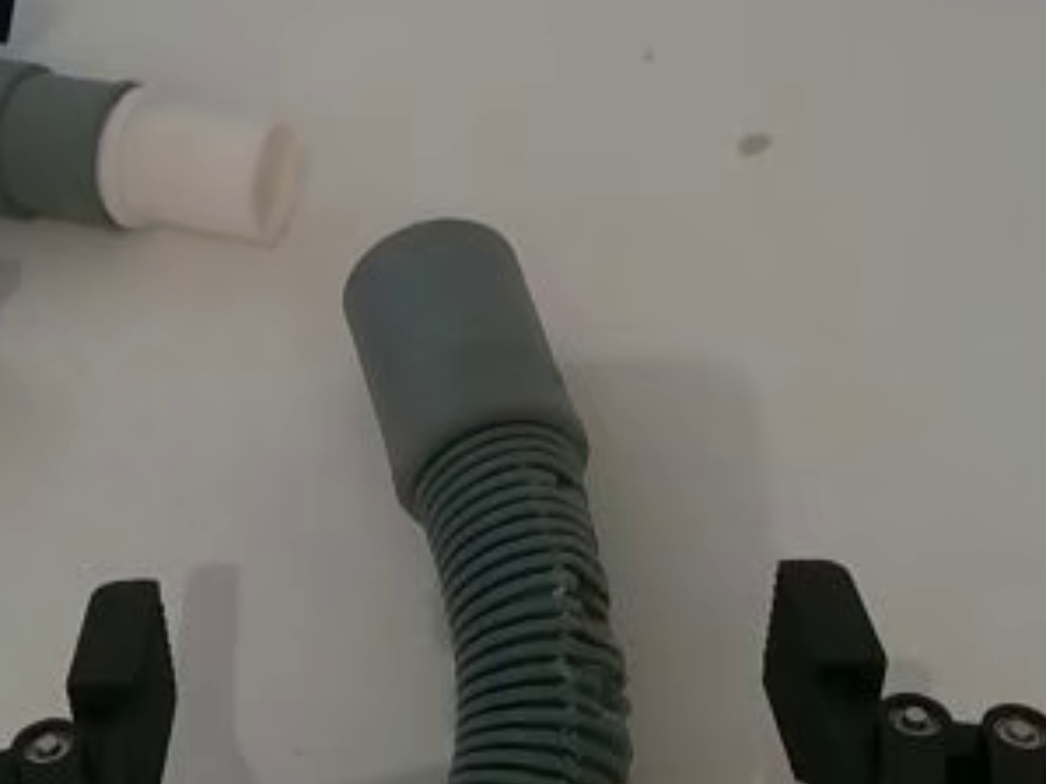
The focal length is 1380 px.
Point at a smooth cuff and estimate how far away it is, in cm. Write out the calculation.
Location: (449, 334)
Opposite edges: (365, 383), (539, 319)
Apparent size = sqrt((539 - 365)^2 + (383 - 319)^2) = 185 px
True size: about 2.5 cm
Distance from the camera = focal length * true size / apparent size = 1380 * 2.5 / 185 = 18.6 cm
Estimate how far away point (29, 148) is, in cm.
21.6
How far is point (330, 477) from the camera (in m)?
0.205
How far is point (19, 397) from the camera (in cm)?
22.1
